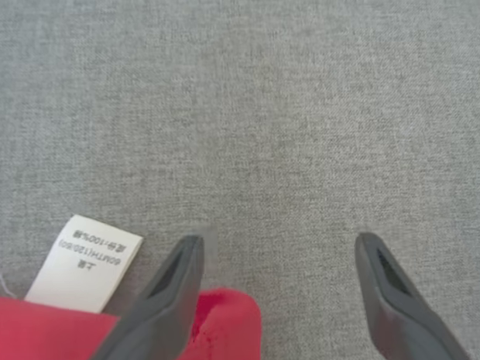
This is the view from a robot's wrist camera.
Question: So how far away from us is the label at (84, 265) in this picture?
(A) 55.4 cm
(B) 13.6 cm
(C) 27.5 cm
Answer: (B)

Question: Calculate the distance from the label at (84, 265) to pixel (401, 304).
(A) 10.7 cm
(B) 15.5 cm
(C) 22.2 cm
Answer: (A)

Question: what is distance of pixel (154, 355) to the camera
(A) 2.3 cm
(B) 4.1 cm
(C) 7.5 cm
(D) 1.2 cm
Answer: (C)

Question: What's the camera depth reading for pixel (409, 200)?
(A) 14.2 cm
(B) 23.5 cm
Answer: (A)

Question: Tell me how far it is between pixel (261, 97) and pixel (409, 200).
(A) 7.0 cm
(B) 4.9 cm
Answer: (A)

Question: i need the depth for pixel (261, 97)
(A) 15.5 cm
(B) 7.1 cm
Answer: (A)

